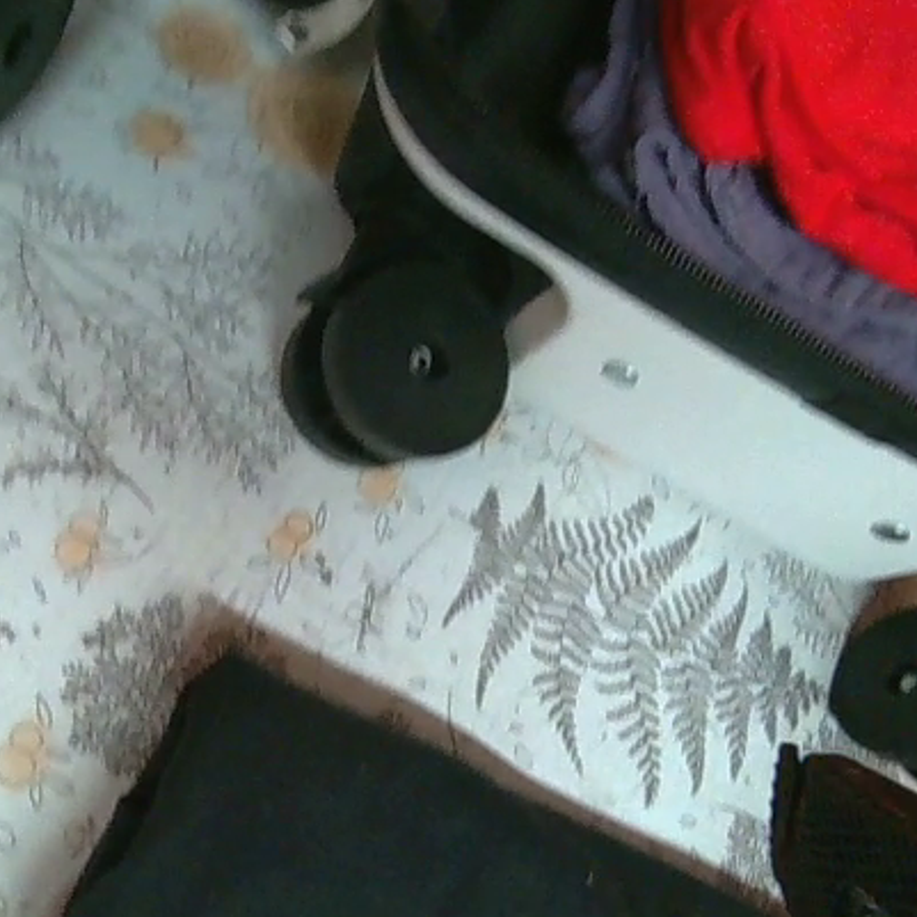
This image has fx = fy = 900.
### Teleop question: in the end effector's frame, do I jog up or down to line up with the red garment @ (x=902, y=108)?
up

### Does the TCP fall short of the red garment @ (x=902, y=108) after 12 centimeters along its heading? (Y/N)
Y

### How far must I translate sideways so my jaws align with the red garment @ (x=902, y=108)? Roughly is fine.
right by 16 centimeters

